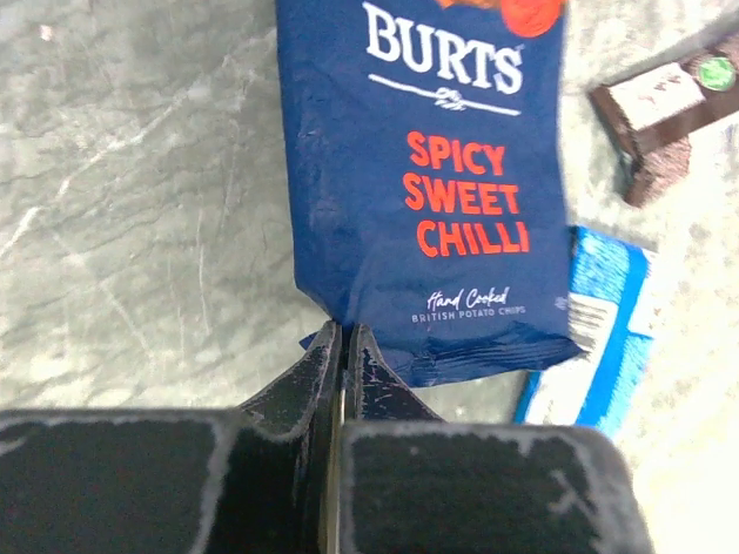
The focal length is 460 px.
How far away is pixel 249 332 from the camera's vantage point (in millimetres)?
190

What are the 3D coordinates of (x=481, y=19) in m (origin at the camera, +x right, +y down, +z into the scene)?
(0.044, -0.101, 0.180)

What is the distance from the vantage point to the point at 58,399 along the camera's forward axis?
174 millimetres

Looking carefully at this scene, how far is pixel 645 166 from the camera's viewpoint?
0.214 metres

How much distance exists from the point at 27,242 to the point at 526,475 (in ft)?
0.624

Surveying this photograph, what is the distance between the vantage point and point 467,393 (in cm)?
22.1

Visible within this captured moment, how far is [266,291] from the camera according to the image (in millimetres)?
189

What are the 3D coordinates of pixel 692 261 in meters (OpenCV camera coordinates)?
(0.176, -0.009, 0.248)

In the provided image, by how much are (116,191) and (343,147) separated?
0.289 feet

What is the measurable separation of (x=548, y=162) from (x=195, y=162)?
0.474 feet

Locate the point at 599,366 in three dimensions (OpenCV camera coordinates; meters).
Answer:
(0.109, 0.042, 0.216)

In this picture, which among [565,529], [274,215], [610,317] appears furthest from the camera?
[610,317]

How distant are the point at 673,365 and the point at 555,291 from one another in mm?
120

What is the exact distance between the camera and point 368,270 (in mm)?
146

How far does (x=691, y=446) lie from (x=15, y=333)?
344 millimetres

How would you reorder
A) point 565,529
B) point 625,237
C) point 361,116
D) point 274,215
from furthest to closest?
1. point 625,237
2. point 274,215
3. point 361,116
4. point 565,529

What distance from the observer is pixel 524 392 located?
0.225 meters

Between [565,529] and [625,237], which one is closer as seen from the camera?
[565,529]

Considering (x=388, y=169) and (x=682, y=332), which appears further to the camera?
(x=682, y=332)

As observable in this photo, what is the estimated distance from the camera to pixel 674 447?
0.865 ft

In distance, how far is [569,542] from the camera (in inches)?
1.14

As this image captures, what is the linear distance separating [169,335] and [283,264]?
0.053 metres

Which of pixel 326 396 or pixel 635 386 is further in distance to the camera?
pixel 635 386
